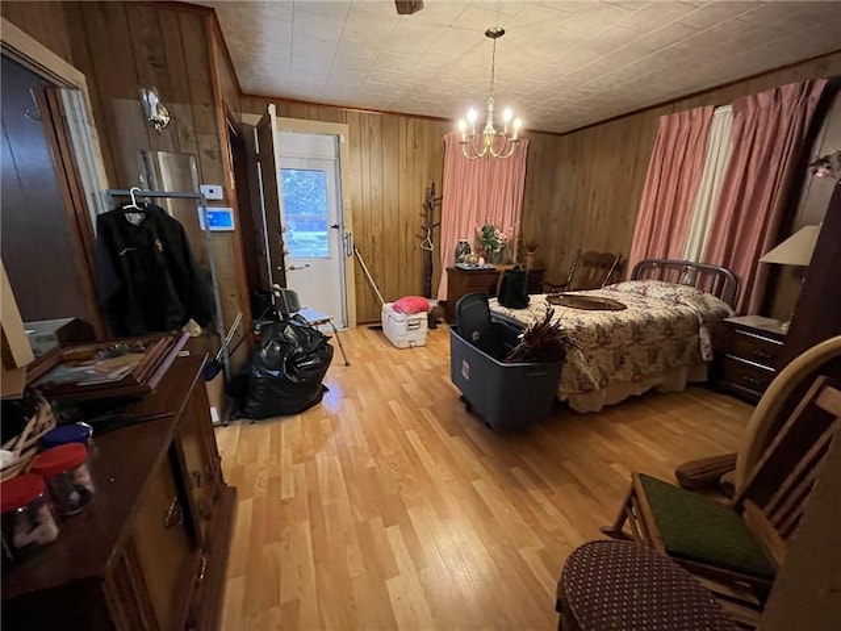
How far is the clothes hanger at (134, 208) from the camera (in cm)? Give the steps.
Edges: (131, 187), (136, 226)
True size ≈ 19.8 cm
Size in pixels = √((136 - 131)² + (226 - 187)²) = 39 px
Focal length ≈ 350 px
Distance from the camera = focal length · true size / size in pixels = 350 · 19.8 / 39 = 177.7 cm
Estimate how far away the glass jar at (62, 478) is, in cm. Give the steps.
Edges: (62, 444), (61, 515)
True size ≈ 12.9 cm
Size in pixels = √((62 - 61)² + (515 - 444)²) = 71 px
Distance from the camera = focal length · true size / size in pixels = 350 · 12.9 / 71 = 63.6 cm
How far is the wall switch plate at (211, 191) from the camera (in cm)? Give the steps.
Edges: (199, 192), (223, 192)
True size ≈ 14.4 cm
Size in pixels = 223 - 199 = 24 px
Distance from the camera = focal length · true size / size in pixels = 350 · 14.4 / 24 = 210.0 cm
